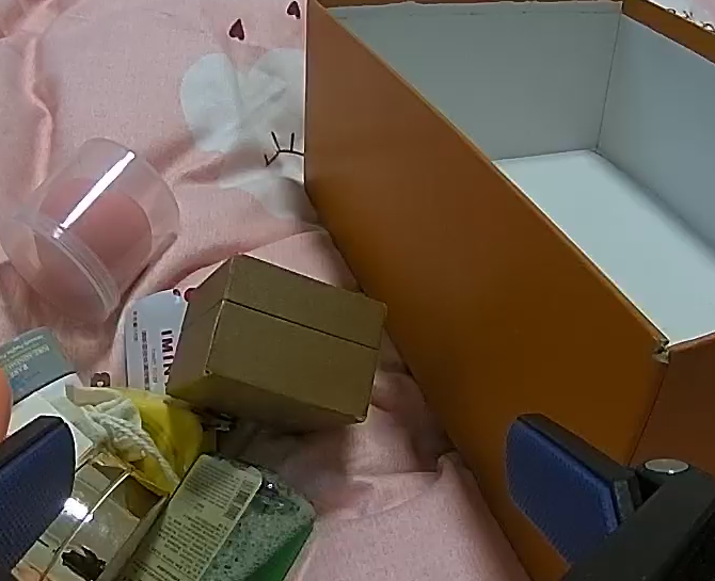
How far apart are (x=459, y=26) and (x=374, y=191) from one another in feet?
0.53

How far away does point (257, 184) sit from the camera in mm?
419

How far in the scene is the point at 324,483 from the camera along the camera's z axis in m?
0.28

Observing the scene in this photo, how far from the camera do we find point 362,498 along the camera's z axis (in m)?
0.28

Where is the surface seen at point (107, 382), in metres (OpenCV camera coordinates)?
(-0.101, 0.038, 0.313)

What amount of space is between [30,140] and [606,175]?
13.72 inches

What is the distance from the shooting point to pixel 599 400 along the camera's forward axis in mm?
199

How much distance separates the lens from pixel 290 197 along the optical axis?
42.8cm

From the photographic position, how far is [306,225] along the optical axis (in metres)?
0.41

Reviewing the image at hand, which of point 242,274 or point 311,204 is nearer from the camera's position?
point 242,274

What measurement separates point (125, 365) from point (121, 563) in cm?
10.1

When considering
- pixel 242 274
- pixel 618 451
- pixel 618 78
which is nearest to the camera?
pixel 618 451

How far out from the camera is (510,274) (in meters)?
0.24

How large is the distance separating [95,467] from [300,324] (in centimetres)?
8.5

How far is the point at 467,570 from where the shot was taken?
9.69 inches

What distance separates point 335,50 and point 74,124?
146 mm

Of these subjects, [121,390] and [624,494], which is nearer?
[624,494]

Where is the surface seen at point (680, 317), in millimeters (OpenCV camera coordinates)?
(168, 15, 390)

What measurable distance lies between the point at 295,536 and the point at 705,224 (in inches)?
12.17

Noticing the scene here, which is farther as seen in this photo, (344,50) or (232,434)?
(344,50)

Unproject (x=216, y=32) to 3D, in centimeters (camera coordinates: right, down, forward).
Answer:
(-8.4, -15.4, 45.5)

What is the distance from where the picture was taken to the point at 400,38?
0.43m

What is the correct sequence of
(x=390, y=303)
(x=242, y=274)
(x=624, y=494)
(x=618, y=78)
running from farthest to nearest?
(x=618, y=78) → (x=390, y=303) → (x=242, y=274) → (x=624, y=494)
